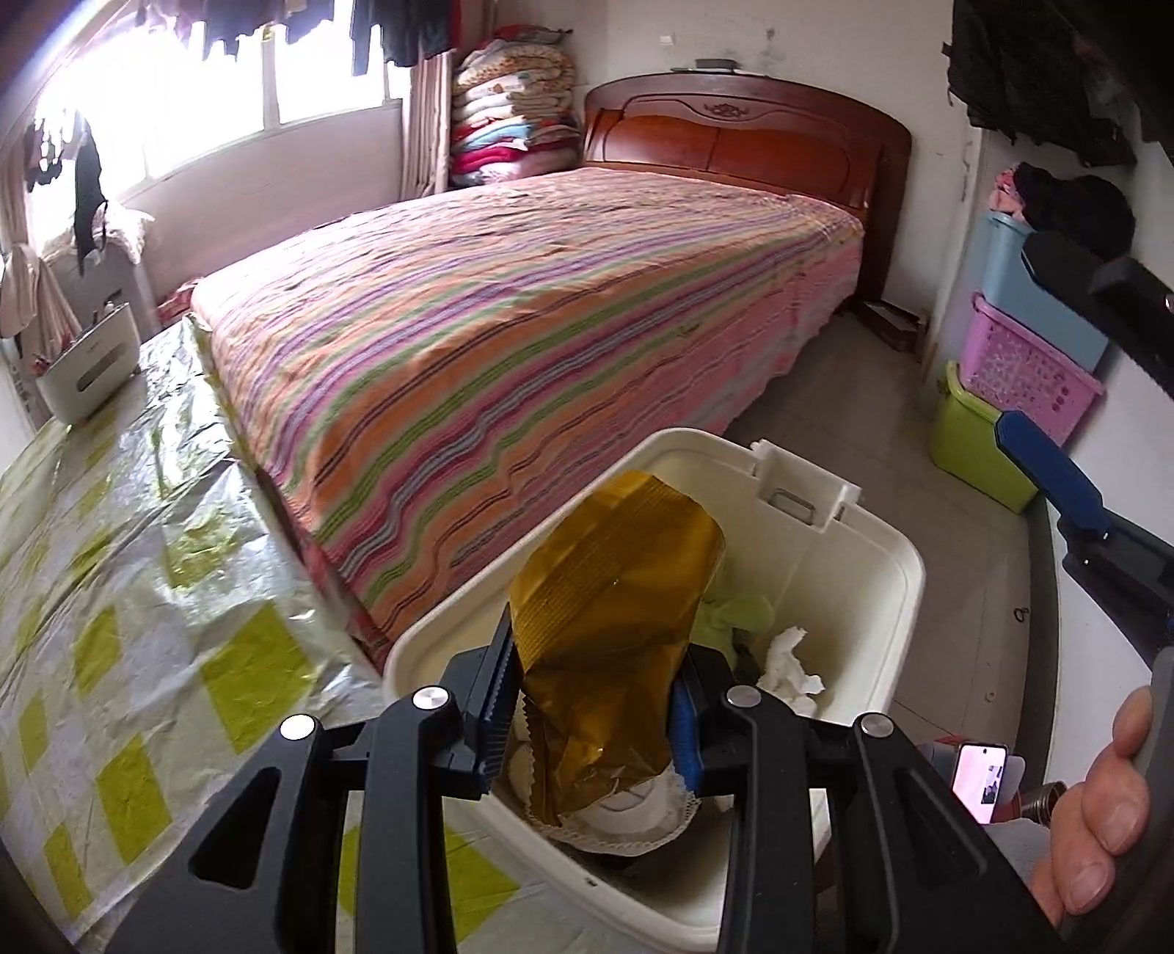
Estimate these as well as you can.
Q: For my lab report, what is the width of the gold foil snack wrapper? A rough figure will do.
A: 4 centimetres.
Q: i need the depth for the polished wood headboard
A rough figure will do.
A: 136 centimetres.
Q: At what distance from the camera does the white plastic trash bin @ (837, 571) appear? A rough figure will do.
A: 22 centimetres.
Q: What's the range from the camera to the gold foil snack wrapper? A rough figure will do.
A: 9 centimetres.
